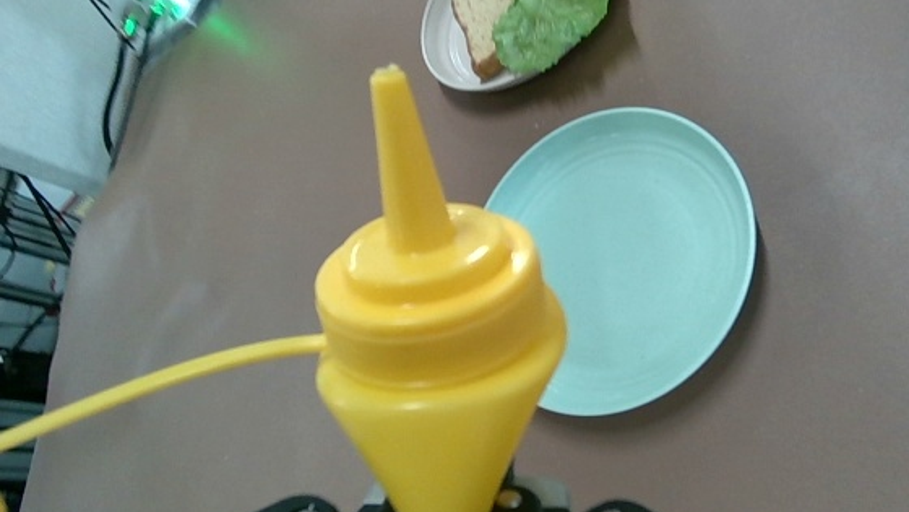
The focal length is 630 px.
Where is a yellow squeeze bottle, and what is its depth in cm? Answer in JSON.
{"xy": [442, 317], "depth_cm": 9.1}
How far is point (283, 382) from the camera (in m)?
0.547
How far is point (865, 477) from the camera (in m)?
0.289
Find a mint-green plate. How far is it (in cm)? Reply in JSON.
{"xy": [633, 203], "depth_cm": 40.7}
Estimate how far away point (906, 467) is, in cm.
28.2
